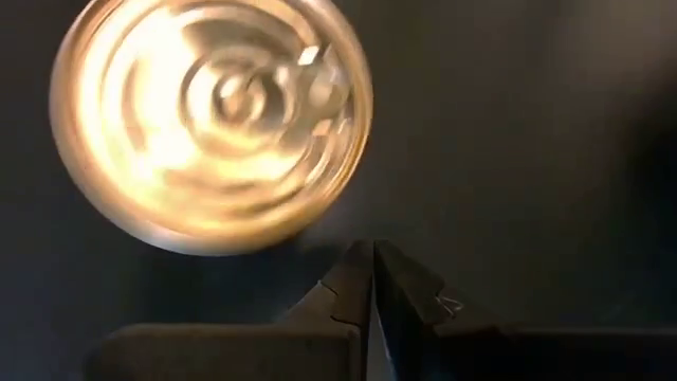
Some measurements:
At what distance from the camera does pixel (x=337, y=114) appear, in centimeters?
10.7 centimeters, roughly.
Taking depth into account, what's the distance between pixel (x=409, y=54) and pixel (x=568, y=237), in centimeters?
12.2 centimeters
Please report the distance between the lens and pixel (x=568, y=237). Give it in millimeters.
Depth: 173 millimeters.
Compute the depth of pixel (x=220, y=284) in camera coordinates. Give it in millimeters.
Roughly 132 millimeters.
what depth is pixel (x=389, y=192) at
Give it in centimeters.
That's 15.2 centimeters.
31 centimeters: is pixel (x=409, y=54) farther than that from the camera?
nope
